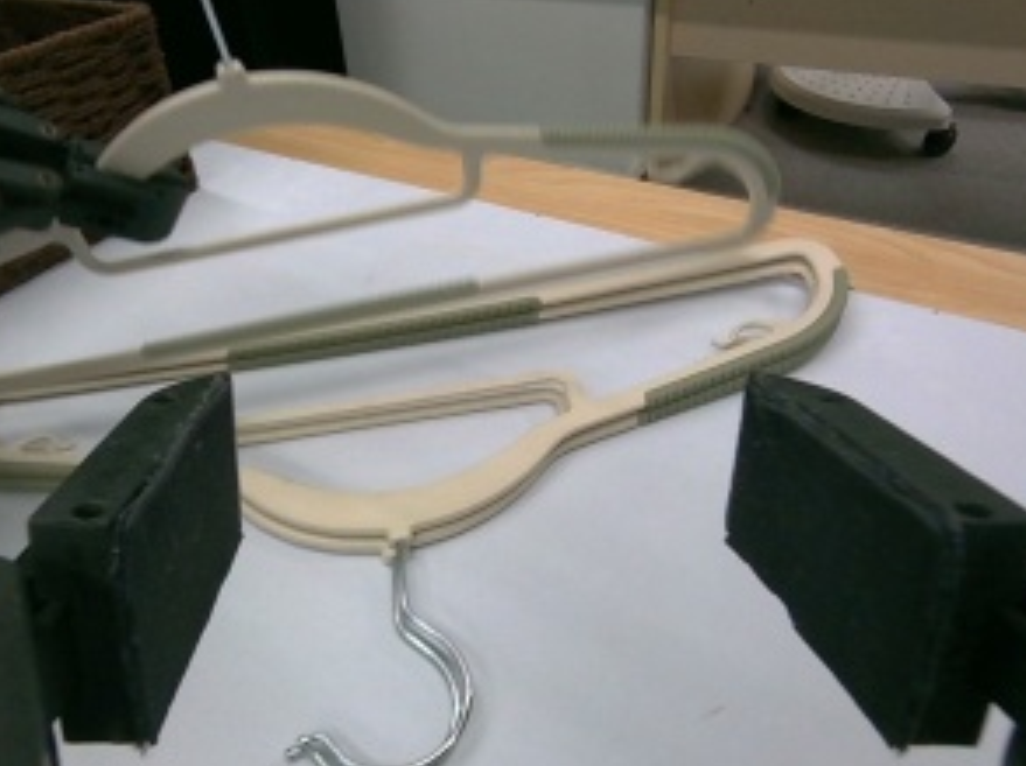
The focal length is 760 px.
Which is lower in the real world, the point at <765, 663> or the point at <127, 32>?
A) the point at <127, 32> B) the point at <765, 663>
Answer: B
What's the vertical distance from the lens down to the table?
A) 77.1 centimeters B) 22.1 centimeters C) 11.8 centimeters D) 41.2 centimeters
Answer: B
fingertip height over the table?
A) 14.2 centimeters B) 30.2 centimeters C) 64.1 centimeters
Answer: A
